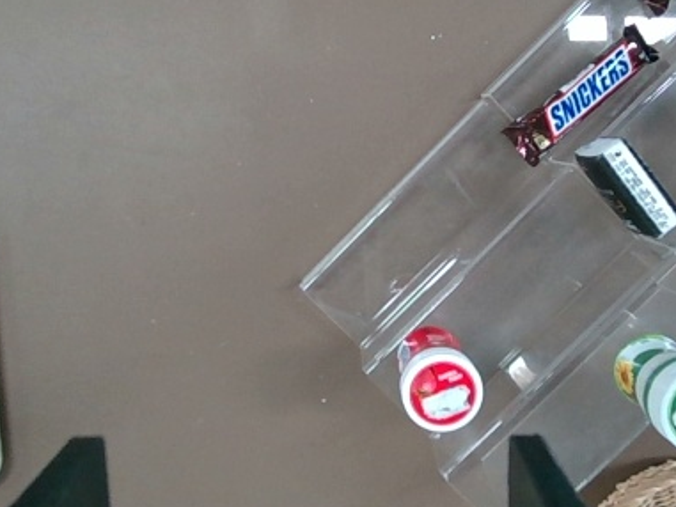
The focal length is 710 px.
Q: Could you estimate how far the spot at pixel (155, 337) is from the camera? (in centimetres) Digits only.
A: 63.0
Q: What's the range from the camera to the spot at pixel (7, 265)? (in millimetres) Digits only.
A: 620
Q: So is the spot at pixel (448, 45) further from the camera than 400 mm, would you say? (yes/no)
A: yes
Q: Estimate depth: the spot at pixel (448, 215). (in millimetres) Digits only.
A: 610
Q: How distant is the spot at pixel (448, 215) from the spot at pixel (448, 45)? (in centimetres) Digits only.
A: 14.7
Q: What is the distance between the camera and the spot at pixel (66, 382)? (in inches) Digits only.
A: 25.1
